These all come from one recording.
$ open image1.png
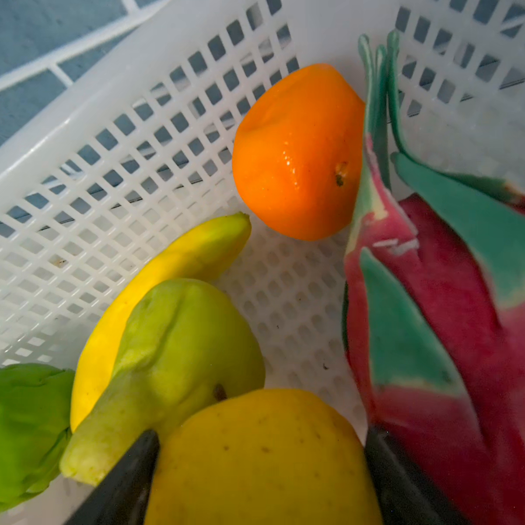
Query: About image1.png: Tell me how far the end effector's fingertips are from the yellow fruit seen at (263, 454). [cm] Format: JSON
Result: {"value_cm": 1.9}
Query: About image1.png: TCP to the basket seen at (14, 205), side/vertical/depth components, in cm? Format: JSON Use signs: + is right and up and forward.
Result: {"right_cm": -11.7, "up_cm": 5.1, "forward_cm": 7.7}
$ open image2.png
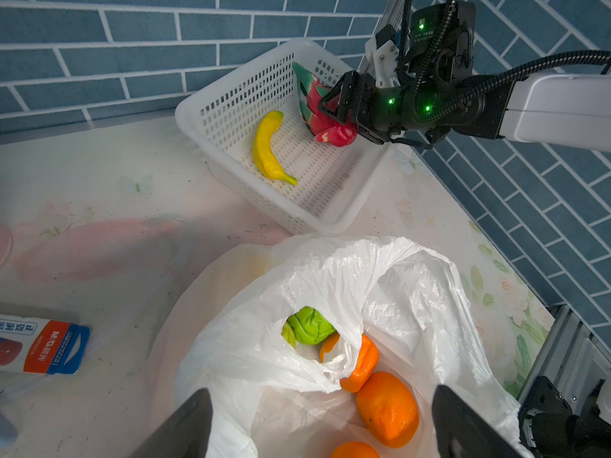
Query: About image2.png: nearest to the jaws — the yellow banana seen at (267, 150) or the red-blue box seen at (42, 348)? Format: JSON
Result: {"value": "red-blue box"}
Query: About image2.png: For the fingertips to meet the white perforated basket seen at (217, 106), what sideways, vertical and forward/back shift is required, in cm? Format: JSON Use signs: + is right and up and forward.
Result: {"right_cm": -15.4, "up_cm": 8.8, "forward_cm": 36.2}
